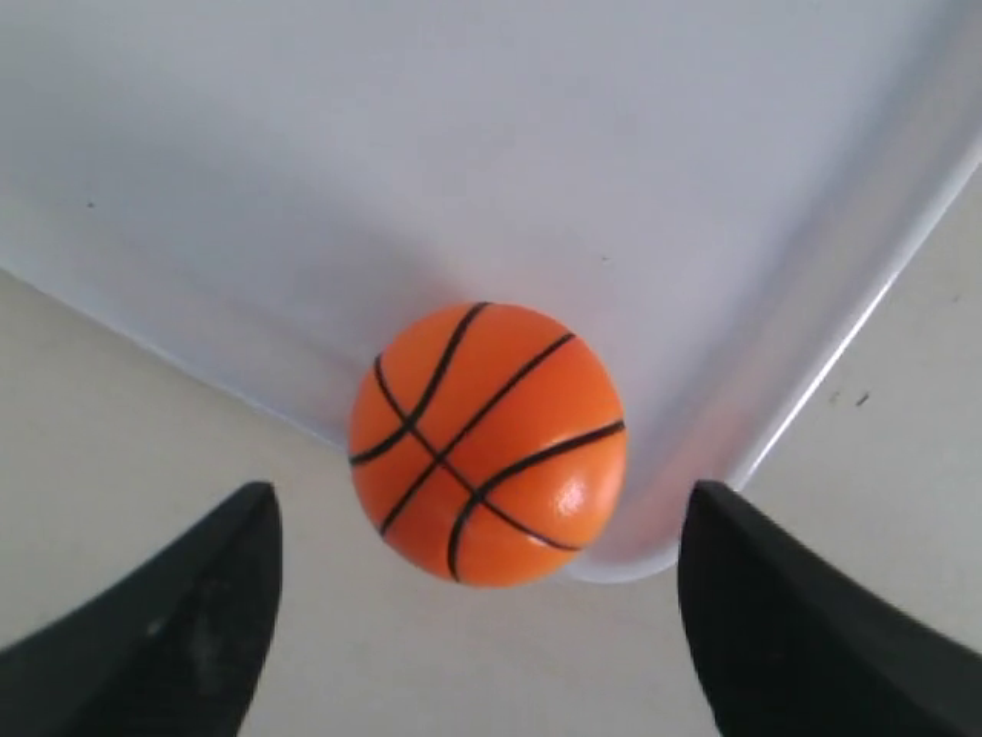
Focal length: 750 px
Give the horizontal offset in the image from the fingertips to the white tray near column 461, row 169. In cm, please. Format: JSON Use signs: + is right. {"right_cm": -0.5}
Shift the hand to face the orange ball near column 487, row 446: how much over and up or down? In cm, please. Format: JSON Count right and down as positive. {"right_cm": 0.0, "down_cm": -0.5}
Using the camera on my hand, how far up or down is the white tray near column 461, row 169 from where I point? In cm, please. Format: JSON Use signs: + is down. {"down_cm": -4.6}
